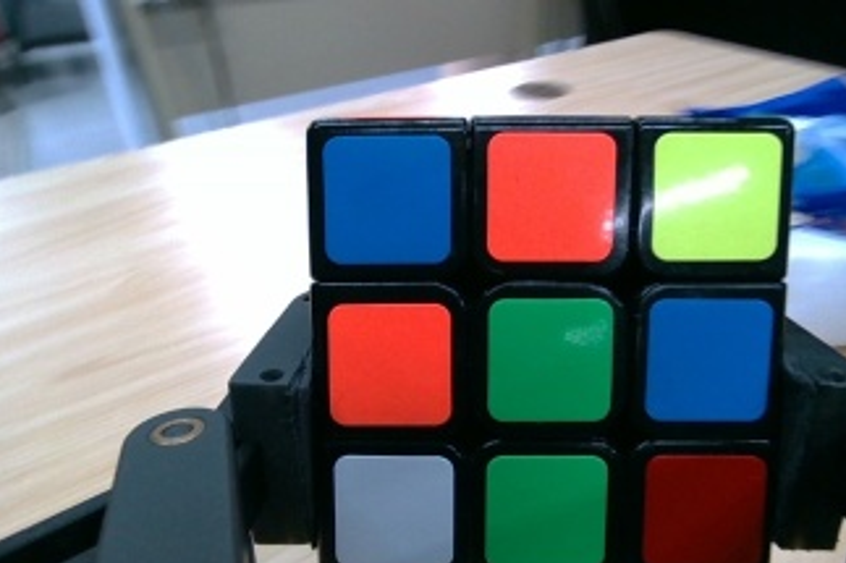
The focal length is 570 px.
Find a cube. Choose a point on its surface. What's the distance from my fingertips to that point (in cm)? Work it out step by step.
Where the fingertips would meet: pixel (513, 324), depth ≈ 11.2 cm
Cube: pixel (551, 349), depth ≈ 7.6 cm
Ahead = object depth - fingertip depth = 7.6 - 11.2 = -3.6 cm
Right of the fingertips ≈ 0.2 cm
Down from the fingertips ≈ 0.3 cm
Total distance = sqrt(ahead^2 + right^2 + down^2) = sqrt((-3.6)^2 + 0.2^2 + 0.3^2) = 3.6 cm
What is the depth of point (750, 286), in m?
0.074
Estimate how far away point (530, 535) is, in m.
0.080
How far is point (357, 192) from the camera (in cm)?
7.5
